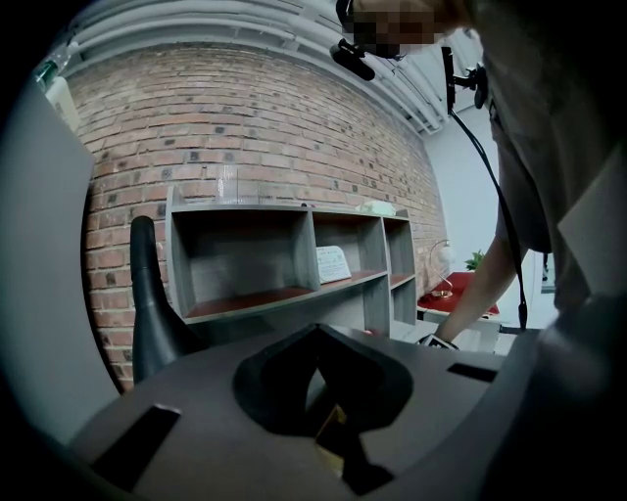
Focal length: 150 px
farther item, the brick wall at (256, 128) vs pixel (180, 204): The brick wall at (256, 128).
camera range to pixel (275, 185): 0.481m.
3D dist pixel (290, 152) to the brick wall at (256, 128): 0.165m.
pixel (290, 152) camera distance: 0.514m.
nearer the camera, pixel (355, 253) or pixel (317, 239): Pixel (317, 239).
